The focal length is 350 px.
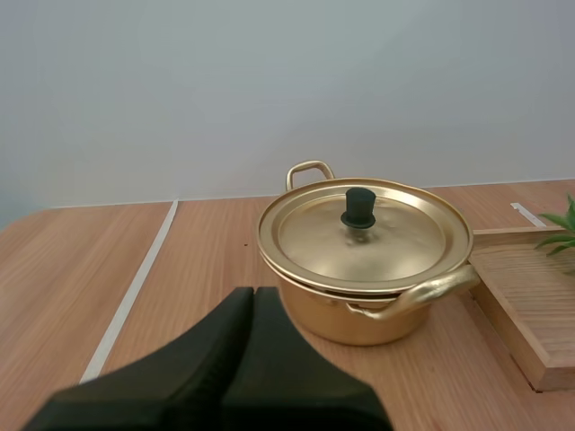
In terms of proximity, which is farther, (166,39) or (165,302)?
(166,39)

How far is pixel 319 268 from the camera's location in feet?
0.803

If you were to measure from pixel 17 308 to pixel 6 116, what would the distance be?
0.819 ft

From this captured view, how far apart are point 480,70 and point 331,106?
0.603ft

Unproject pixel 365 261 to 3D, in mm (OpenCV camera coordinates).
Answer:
(50, 33, 243)

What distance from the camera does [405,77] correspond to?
41.8 cm

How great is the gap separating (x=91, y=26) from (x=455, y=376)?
18.91 inches

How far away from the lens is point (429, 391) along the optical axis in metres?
0.234

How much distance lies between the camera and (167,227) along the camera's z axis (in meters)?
0.431

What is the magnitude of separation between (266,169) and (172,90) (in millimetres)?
151

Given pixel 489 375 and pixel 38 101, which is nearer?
pixel 489 375

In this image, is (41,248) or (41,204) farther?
(41,204)

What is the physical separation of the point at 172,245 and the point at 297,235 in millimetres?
184

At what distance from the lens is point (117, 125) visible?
43.3cm

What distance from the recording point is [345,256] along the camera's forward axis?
9.82 inches

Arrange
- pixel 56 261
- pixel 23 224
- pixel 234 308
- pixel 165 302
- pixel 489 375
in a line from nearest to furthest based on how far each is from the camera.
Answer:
pixel 234 308
pixel 489 375
pixel 165 302
pixel 56 261
pixel 23 224

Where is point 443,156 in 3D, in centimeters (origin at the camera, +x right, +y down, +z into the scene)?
(20.3, -7.9, 47.4)

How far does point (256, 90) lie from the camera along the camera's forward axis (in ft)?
1.375

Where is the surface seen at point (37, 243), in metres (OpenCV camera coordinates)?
(-0.306, 0.035, 0.412)

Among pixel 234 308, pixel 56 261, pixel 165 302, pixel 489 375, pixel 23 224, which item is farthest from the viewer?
pixel 23 224

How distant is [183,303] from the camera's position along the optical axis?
1.039 ft

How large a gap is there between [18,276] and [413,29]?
1.655 ft

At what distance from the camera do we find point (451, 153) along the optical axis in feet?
1.545
